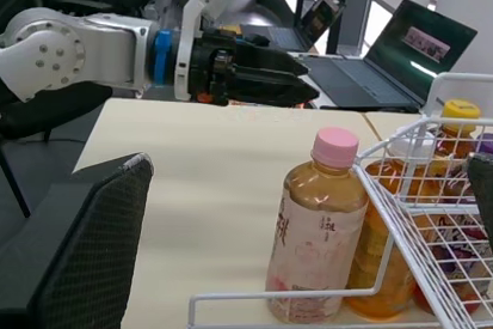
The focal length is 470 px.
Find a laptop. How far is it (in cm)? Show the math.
Position in the image: (421, 43)
Endpoints: (330, 98), (465, 26)
Size in pixels = sqrt((465 - 330)^2 + (98 - 26)^2) = 153 px
Real size ≈ 38.8 cm
Depth = focal length * real size / size in pixels = 470 * 38.8 / 153 = 119.2 cm
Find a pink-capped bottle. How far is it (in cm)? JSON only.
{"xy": [324, 205], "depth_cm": 32.0}
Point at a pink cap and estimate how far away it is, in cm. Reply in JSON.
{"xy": [337, 146], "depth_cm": 32.1}
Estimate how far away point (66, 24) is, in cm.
37.0
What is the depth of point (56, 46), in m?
0.365
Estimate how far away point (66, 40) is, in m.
0.369
